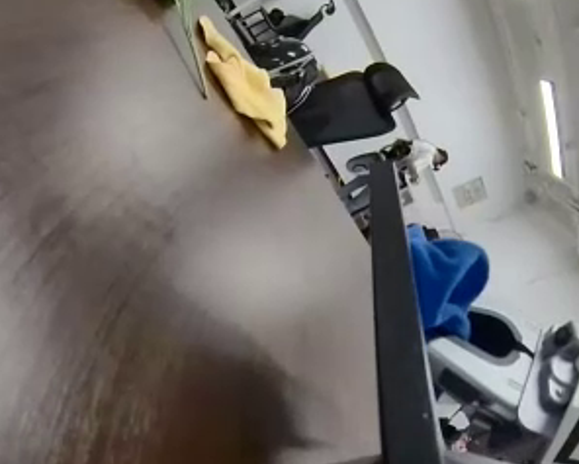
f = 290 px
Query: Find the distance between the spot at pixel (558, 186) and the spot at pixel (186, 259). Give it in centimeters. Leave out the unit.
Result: 508.5
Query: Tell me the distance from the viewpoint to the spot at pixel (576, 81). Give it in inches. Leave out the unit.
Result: 90.7
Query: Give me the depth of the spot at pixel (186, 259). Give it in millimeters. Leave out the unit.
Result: 243
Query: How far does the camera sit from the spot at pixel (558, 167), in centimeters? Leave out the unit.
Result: 273.1
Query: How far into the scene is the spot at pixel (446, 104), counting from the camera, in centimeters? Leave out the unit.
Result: 381.1
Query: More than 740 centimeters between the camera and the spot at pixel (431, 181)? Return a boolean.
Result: False
